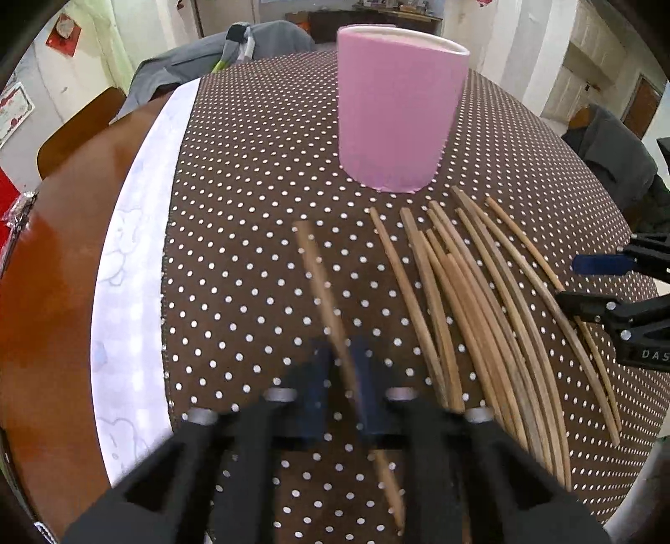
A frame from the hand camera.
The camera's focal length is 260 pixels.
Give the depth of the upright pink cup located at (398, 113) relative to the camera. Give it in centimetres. Close to 12.3 cm.
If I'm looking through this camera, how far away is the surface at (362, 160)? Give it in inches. 6.3 in.
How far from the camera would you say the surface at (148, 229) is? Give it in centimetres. Around 15.5 cm.
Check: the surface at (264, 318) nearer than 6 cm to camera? No
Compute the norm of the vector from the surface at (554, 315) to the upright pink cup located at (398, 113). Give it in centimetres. About 16.3 cm apart.
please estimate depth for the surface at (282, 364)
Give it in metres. It's about 0.117 m away.
